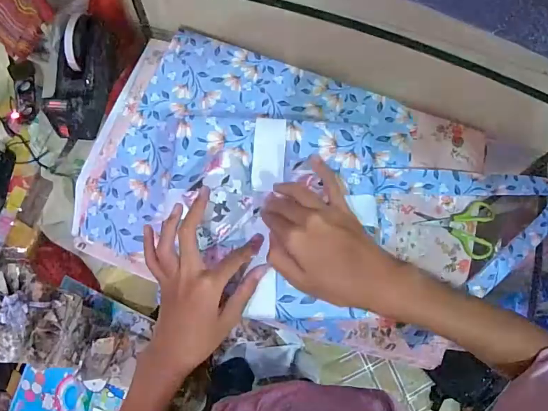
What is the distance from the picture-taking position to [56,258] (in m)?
1.246

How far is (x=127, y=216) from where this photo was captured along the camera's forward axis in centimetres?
52.1

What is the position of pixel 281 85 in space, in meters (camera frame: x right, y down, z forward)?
(0.011, -0.162, 0.568)

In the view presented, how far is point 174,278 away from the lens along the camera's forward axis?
0.370 metres

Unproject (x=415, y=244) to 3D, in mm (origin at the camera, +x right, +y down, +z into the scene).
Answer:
(178, 51, 522)

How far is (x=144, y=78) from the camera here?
566 millimetres

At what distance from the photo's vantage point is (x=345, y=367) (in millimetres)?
1405

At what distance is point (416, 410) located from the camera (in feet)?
4.499

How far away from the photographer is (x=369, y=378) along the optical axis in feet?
4.553

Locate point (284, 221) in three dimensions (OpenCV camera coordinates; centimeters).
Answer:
(0.9, 1.4, 38.6)

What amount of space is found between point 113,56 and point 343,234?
0.414 m

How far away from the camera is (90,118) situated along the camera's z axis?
53.1cm

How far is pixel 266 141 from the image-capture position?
1.498ft

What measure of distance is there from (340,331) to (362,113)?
28.2 cm
